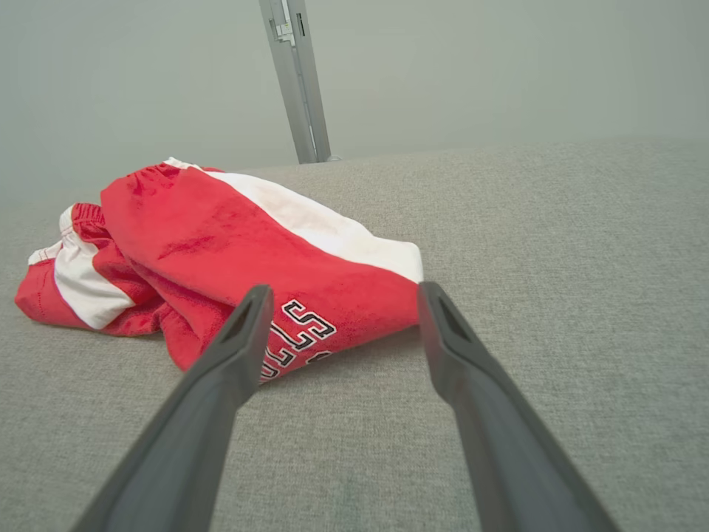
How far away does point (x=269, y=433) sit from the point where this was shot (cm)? 17.7cm.
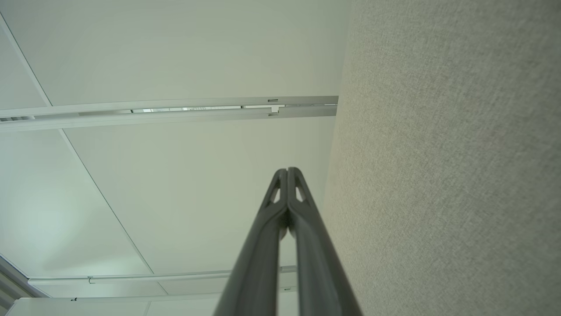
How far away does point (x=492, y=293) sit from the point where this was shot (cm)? 12.8cm.
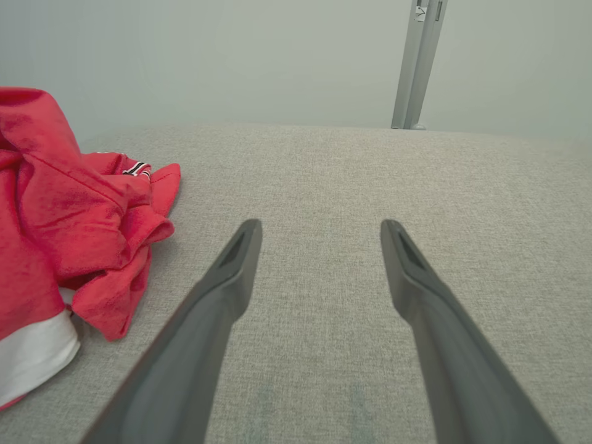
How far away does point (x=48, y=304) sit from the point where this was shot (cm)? 15.9cm.
